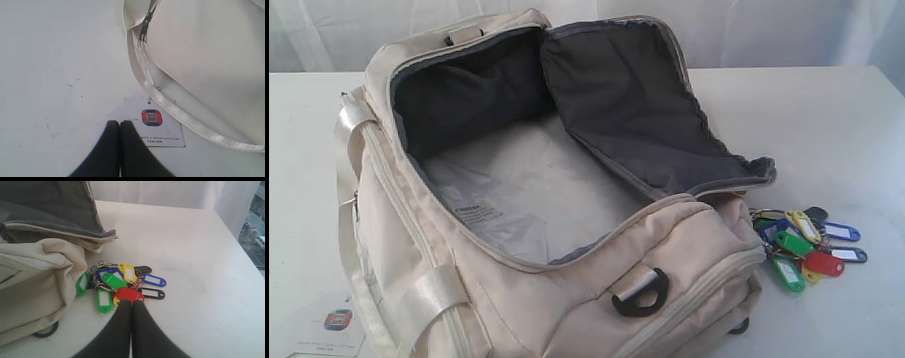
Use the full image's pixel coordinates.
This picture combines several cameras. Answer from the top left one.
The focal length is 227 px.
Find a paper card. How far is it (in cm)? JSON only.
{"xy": [154, 126], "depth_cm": 27.9}
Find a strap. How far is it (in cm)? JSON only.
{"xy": [190, 118], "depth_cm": 28.2}
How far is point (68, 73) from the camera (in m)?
0.348
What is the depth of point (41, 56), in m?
0.379
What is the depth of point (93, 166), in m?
0.076
